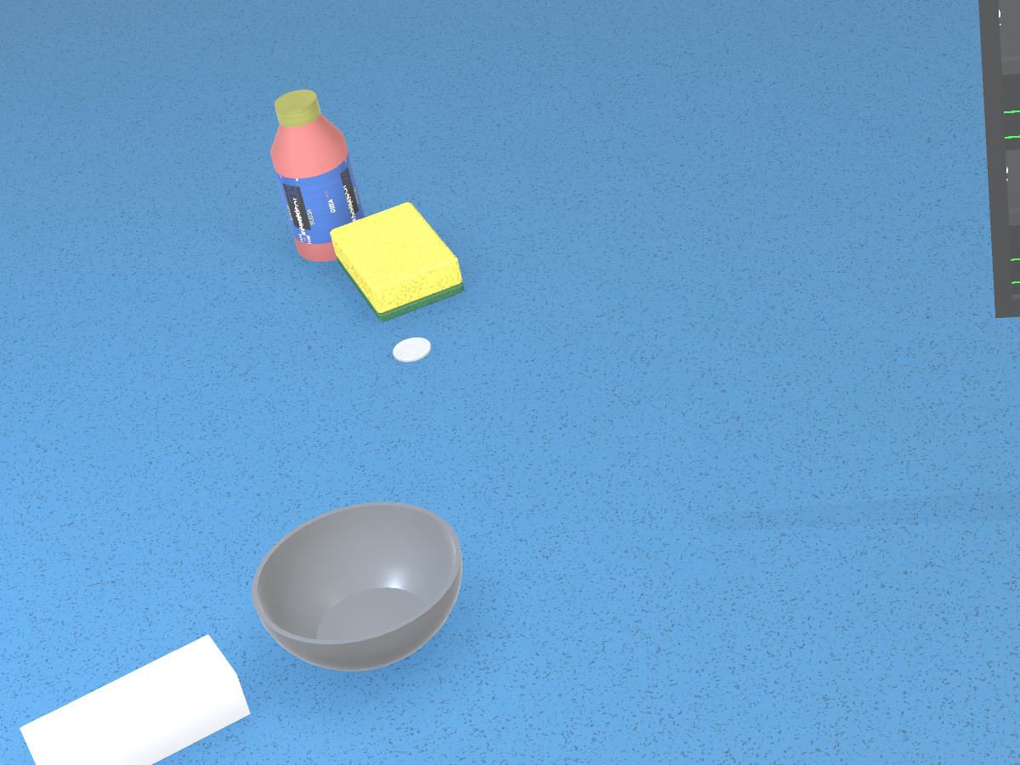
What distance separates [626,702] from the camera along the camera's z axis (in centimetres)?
106.5

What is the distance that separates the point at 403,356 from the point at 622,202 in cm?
21.9

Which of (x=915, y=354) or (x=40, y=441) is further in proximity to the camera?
(x=40, y=441)

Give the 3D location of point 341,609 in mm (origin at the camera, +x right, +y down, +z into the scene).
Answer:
(-95, 127, 1159)

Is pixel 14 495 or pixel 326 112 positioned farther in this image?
pixel 326 112

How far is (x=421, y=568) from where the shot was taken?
1160mm

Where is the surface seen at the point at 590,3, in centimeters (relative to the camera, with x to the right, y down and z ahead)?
(6.8, -32.0, 175.0)

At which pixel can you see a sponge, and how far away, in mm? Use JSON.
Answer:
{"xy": [397, 261], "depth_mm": 1410}

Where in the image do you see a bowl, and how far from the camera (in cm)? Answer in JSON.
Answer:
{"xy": [359, 585], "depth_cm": 116.9}

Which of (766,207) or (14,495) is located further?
(766,207)

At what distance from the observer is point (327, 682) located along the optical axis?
1.118 meters

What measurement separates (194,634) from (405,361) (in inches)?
10.52

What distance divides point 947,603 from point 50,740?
0.472 metres

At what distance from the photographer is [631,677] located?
1.079 m

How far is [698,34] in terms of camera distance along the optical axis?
1.668 m

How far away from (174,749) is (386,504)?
0.588ft

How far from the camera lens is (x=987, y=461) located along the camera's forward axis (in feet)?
3.837

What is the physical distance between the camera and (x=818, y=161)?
1.471 m

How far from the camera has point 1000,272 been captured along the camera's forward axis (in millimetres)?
1056
